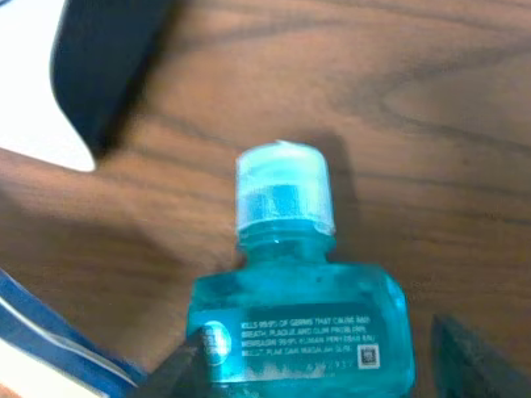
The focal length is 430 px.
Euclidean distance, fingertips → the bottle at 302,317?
0.013 metres
